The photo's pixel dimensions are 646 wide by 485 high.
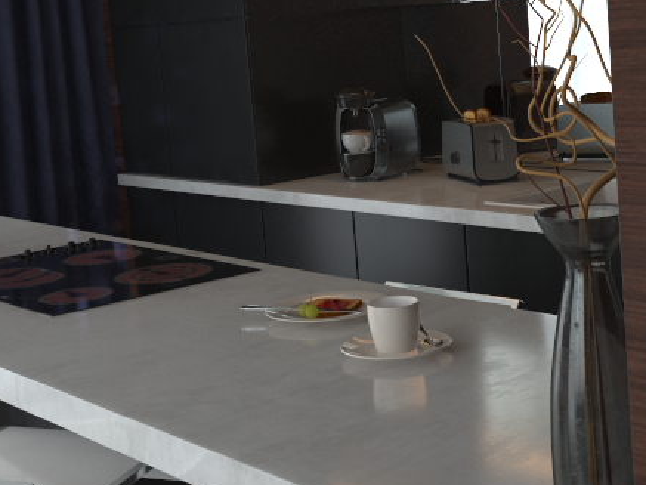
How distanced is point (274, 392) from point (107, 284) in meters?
1.01

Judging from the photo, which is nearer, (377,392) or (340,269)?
(377,392)

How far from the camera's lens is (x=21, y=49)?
493 centimetres

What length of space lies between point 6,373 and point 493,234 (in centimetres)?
161

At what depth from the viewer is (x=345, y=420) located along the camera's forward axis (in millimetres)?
1820

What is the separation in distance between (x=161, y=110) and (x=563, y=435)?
1.85 meters

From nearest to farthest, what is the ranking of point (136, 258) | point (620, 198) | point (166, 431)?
point (620, 198), point (166, 431), point (136, 258)

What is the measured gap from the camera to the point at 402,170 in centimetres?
432

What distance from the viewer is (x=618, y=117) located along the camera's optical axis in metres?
1.13

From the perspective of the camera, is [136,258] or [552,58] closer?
[136,258]

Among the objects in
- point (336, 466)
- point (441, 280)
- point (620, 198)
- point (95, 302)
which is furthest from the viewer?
point (441, 280)

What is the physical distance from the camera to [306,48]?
443 centimetres

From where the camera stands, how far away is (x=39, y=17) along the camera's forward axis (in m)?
4.86

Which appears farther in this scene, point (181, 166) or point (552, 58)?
point (181, 166)

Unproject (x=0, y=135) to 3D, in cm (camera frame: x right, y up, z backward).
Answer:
(-119, 40, -489)

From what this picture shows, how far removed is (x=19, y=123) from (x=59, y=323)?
242 cm

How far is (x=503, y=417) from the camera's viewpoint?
1.77 m

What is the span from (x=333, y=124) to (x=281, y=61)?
1.01 ft

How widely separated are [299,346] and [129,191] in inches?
117

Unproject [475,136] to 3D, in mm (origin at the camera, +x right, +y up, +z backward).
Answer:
(460, 319, -3911)

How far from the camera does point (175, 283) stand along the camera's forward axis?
286 cm

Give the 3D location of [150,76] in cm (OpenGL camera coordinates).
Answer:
(-64, 62, -483)

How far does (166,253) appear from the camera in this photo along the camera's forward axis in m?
3.23
